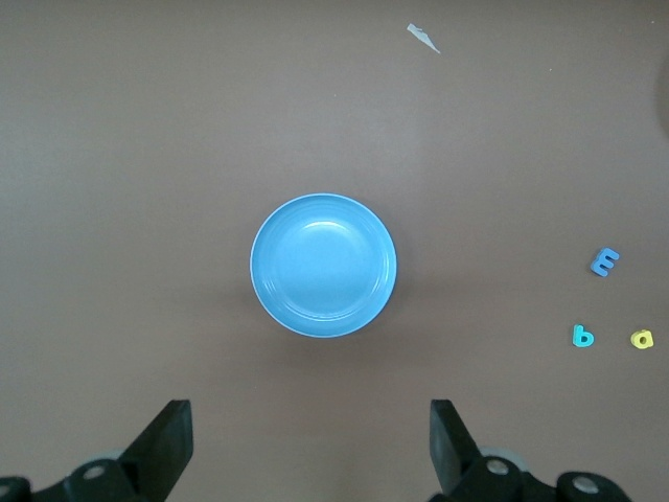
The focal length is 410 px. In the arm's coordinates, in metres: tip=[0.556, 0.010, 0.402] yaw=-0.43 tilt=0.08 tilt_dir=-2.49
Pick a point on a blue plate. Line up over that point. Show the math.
Blue plate: at (324, 260)
Where the gripper would land: (341, 253)
Gap right in the image ≈ -0.024 m
Gap up in the image ≈ -0.010 m
Image right, in the arm's axes = (cos(yaw), sin(yaw)) = (cos(-0.43), sin(-0.43)) = (0.909, -0.417)
Image up, in the arm's axes = (-sin(yaw), cos(yaw)) = (0.417, 0.909)
Move = gap right · image right + gap up · image up = -0.024 · (0.909, -0.417) + (-0.010) · (0.417, 0.909) = (-0.026, 0.001) m
Goal = tip + move = (0.556, 0.010) + (-0.026, 0.001) = (0.530, 0.011) m
Length of the move = √((-0.026)² + 0.001²) = 0.026 m
Lined up already (within 0.02 m)? 0.026 ≥ 0.02, so no
